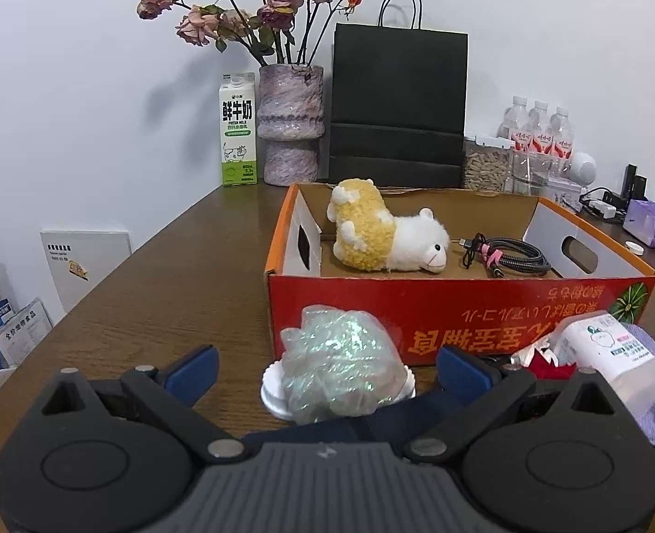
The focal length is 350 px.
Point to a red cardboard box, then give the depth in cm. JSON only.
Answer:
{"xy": [461, 308], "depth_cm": 20.1}

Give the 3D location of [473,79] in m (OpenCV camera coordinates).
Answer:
(0.322, -0.412, 0.636)

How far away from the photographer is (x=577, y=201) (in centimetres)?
59.7

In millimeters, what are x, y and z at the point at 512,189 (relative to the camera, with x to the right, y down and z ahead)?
(384, -159, 632)

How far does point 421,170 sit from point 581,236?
363 millimetres

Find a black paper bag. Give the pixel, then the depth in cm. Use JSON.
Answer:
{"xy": [398, 109], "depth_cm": 58.8}

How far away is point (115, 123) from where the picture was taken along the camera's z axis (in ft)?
2.41

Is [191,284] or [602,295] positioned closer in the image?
[602,295]

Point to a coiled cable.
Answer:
[507,257]

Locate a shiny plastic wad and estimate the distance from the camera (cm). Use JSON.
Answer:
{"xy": [340, 364], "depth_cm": 15.1}

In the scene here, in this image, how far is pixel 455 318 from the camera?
20.5 cm

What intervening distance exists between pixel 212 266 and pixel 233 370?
16.6cm

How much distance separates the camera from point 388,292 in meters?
0.19

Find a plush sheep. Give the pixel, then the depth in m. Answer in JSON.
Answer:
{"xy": [391, 239], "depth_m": 0.329}

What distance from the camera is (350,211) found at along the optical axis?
13.50 inches

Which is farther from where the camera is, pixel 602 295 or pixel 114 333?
pixel 114 333

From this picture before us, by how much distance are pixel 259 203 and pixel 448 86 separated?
1.339 feet

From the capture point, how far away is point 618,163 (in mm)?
660

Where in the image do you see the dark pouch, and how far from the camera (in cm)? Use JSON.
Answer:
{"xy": [331, 429], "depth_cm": 15.3}

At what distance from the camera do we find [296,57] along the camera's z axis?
1.943 ft

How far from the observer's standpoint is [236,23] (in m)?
0.54

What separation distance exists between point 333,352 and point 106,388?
9.9 centimetres

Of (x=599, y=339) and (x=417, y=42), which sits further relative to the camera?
(x=417, y=42)
